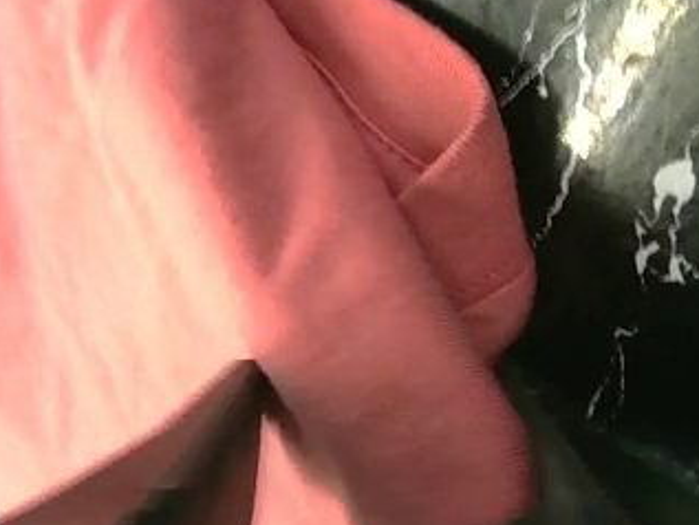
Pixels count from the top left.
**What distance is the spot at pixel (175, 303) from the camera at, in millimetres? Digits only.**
168

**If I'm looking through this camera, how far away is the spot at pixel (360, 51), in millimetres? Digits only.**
143

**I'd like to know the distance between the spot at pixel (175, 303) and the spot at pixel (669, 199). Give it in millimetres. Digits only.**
93

